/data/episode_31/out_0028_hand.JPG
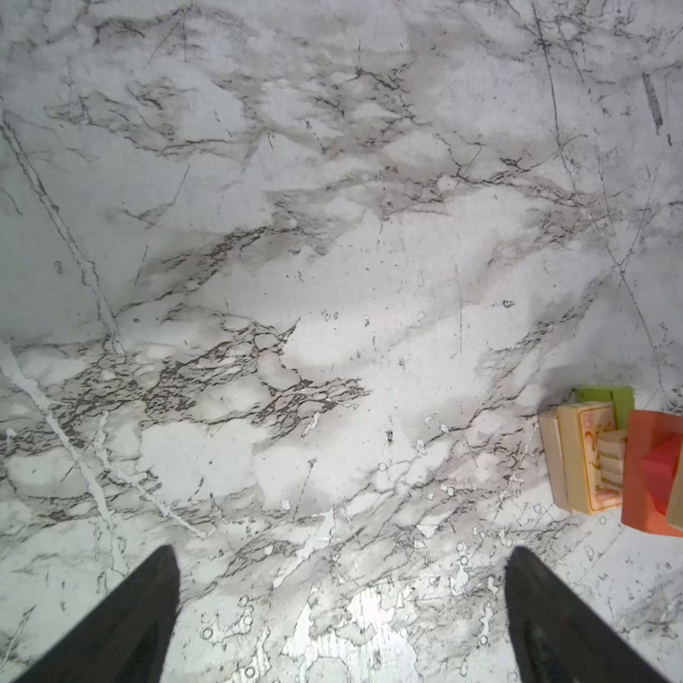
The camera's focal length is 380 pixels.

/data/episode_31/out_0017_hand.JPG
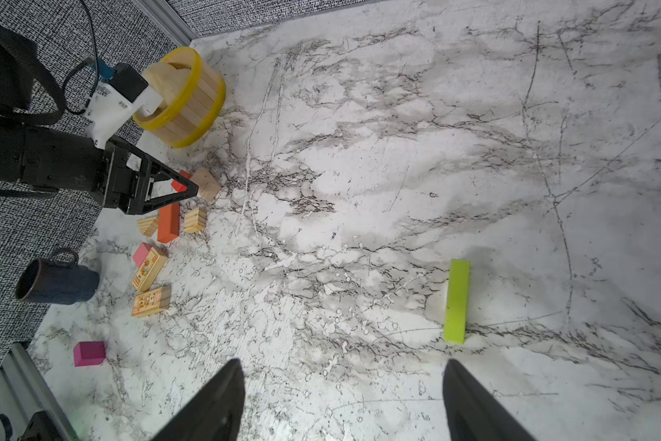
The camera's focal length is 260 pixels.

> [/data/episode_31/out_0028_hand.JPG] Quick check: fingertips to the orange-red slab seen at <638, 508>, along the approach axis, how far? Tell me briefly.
Around 84 mm to go.
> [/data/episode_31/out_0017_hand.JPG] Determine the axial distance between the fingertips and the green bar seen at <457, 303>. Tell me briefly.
94 mm ahead.
